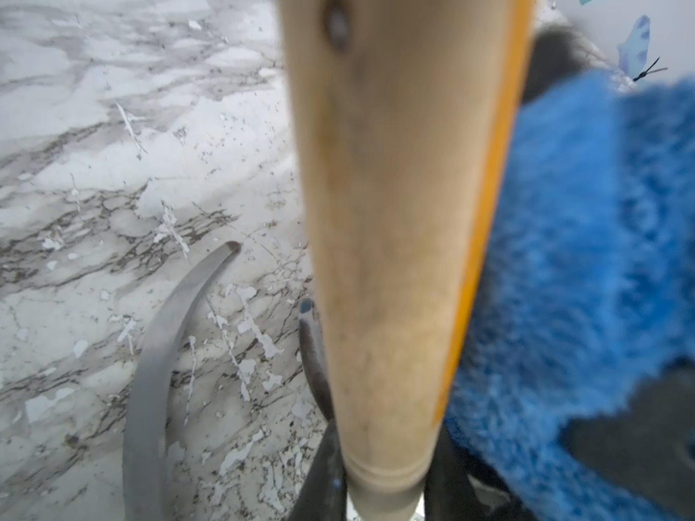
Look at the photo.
Q: What depth would a depth sensor at the camera report for pixel column 211, row 166?
(1) 20.8 centimeters
(2) 9.6 centimeters
A: (1)
Q: What depth would a depth sensor at the camera report for pixel column 69, row 97?
(1) 36.9 centimeters
(2) 12.4 centimeters
(3) 21.4 centimeters
(4) 7.2 centimeters
A: (3)
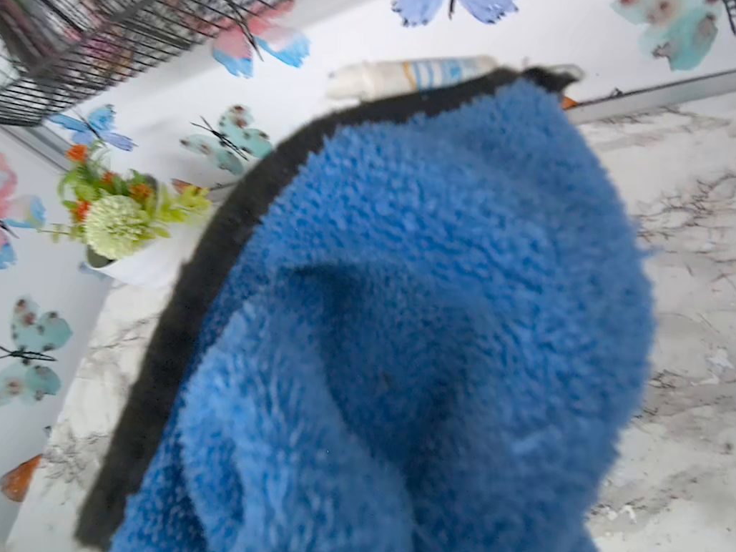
Q: What depth would a depth sensor at the camera report for pixel column 227, row 123?
(1) 111.5 centimeters
(2) 59.9 centimeters
A: (2)
Q: What depth would a depth sensor at the camera report for pixel column 56, row 293?
(1) 43.8 centimeters
(2) 72.7 centimeters
A: (2)
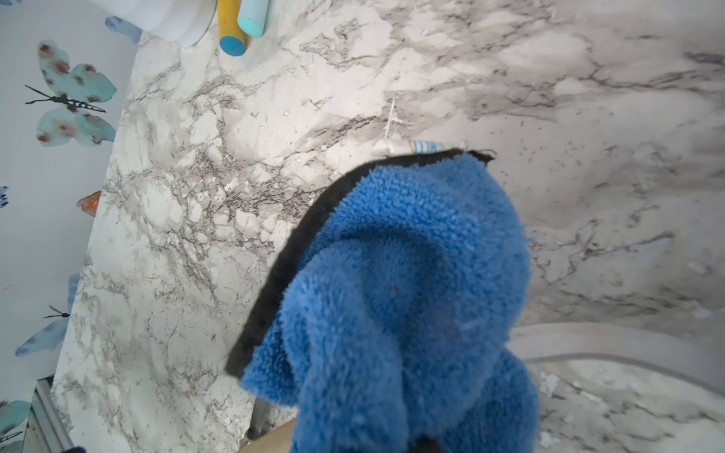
Q: What depth would a depth sensor at the camera report for pixel column 593, row 269?
(1) 13.0 centimeters
(2) 7.2 centimeters
A: (1)
Q: What depth would a depth sensor at the camera report for pixel column 663, row 213?
(1) 12.1 centimeters
(2) 24.1 centimeters
A: (1)
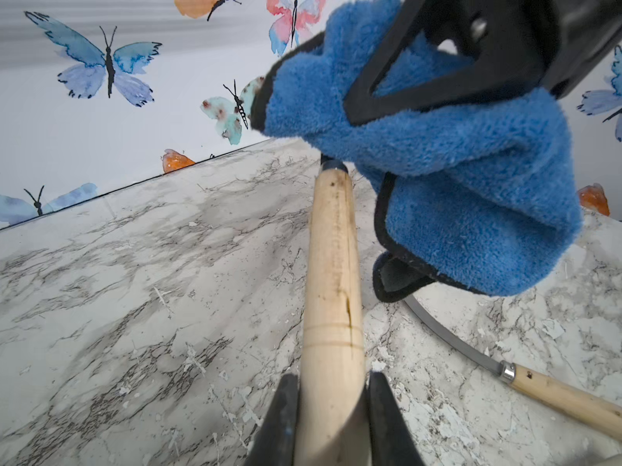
Q: What depth would a depth sensor at the camera report for pixel column 362, row 34?
(1) 6.9 centimeters
(2) 11.7 centimeters
A: (2)
Q: What depth would a depth sensor at the camera report for pixel column 175, row 250?
(1) 20.3 centimeters
(2) 34.3 centimeters
(3) 12.0 centimeters
A: (2)
